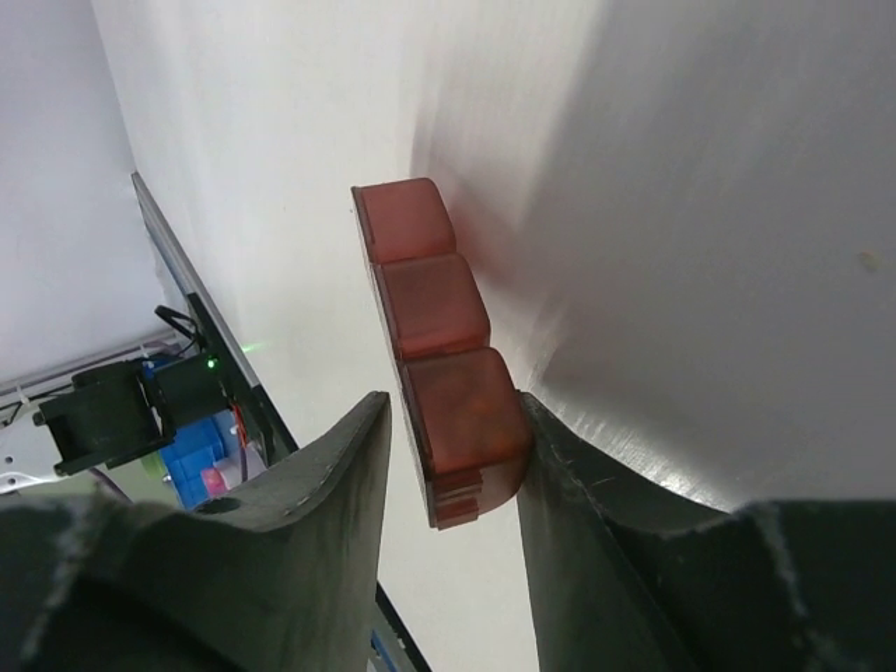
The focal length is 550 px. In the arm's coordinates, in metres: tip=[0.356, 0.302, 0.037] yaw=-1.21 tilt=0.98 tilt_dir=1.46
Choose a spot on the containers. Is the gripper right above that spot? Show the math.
Containers: at (434, 322)
Going straight down, the gripper lands at: (510, 375)
Error right in the picture ≈ 0.006 m (as if seen from straight overhead; perspective puts the point's pixel left of the landing spot)
Error up in the picture ≈ 0.029 m
Picture right, in the arm's axes = (cos(yaw), sin(yaw)) = (cos(-1.21), sin(-1.21)) = (0.353, -0.936)
Picture up, in the arm's axes = (-sin(yaw), cos(yaw)) = (0.936, 0.353)
Move = error right × picture right + error up × picture up = 0.006 × (0.353, -0.936) + 0.029 × (0.936, 0.353) = (0.029, 0.005) m
Goal = tip + move = (0.356, 0.302) + (0.029, 0.005) = (0.385, 0.307) m
Distance to move = √(0.029² + 0.005²) = 0.029 m
Lined up (within 0.02 m)? 0.029 ≥ 0.02, so no
